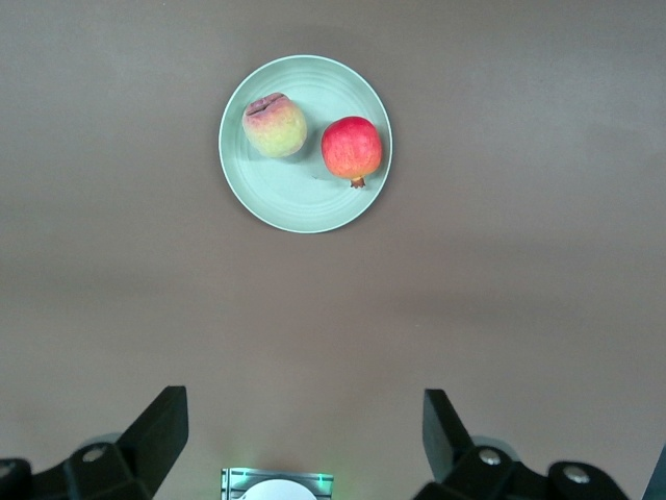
1. Camera-to-spot at pixel <158, 450> range? A rough figure will do.
About 5 inches
2. Looking at this photo, what's the depth of the spot at pixel <96, 385>? A rough figure will do.
About 25 inches
3. How far from the camera would you say the spot at pixel <108, 206> is? A rough figure will do.
About 22 inches
4. What's the depth of the spot at pixel <328, 278> in this frame? A rough figure will do.
About 24 inches
